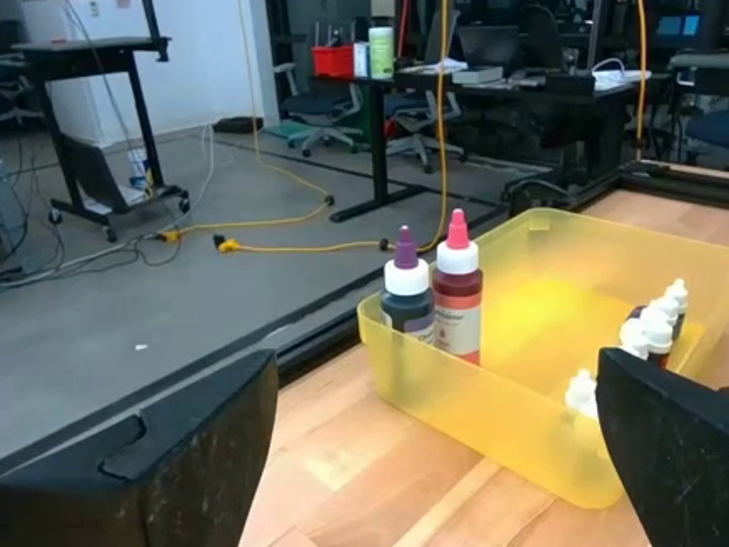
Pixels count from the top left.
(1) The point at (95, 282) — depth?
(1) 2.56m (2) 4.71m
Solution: (1) 2.56m
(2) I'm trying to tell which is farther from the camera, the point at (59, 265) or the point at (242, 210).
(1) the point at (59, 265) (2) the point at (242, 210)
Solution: (2) the point at (242, 210)
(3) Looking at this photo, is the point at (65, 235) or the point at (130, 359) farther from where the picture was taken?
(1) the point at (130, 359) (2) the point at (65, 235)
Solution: (2) the point at (65, 235)
